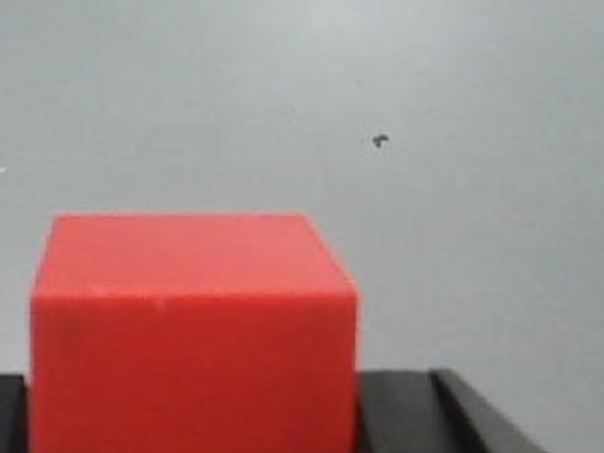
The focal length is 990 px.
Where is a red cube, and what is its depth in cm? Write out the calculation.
Location: (193, 335)
Opposite edges: (31, 402), (354, 402)
Span in the image = 354 - 31 = 323 px
Real span ~ 3.3 cm
Distance from the camera = focal length * real span / span in the image = 990 * 3.3 / 323 = 10.1 cm
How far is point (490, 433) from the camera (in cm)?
9.6
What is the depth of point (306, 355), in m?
0.100
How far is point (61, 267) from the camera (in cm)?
10.7
